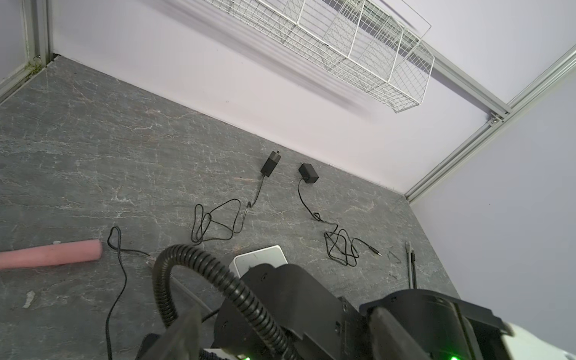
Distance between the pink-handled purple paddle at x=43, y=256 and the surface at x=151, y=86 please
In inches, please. 17.8 inches
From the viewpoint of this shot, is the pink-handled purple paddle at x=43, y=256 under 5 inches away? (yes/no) no
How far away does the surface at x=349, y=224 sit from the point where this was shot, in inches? 27.5 inches
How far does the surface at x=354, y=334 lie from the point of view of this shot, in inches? 6.9 inches
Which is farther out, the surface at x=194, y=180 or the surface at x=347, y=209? the surface at x=347, y=209
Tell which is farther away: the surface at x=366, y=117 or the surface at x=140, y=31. the surface at x=366, y=117
